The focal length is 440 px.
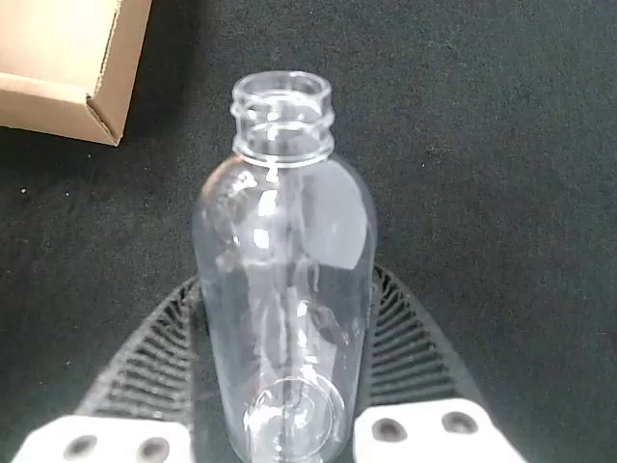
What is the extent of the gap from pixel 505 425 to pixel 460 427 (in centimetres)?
15.7

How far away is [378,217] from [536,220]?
0.287ft

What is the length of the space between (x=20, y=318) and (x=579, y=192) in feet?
0.971

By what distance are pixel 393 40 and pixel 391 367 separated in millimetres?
198

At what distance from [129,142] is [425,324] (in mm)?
175

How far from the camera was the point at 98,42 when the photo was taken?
0.231 meters

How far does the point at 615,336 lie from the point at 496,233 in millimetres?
83

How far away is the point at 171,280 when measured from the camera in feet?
0.710

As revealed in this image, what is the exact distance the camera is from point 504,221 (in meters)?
0.237

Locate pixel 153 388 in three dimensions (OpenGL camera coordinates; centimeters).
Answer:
(-3.6, -3.9, -10.5)

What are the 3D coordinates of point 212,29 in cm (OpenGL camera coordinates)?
(-4.9, 10.6, -23.7)

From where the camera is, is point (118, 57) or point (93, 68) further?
point (93, 68)

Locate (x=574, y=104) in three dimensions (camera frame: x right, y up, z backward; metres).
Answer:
(0.155, 0.069, -0.252)

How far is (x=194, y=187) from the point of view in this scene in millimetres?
224

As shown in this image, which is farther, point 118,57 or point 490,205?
point 490,205

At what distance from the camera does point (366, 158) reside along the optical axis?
9.23 inches

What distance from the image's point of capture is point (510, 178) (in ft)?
0.791

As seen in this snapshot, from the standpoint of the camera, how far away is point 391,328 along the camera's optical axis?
4.81 inches

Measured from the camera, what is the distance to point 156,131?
0.742 feet

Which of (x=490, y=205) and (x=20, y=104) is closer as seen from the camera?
(x=20, y=104)

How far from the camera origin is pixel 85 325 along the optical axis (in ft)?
0.689
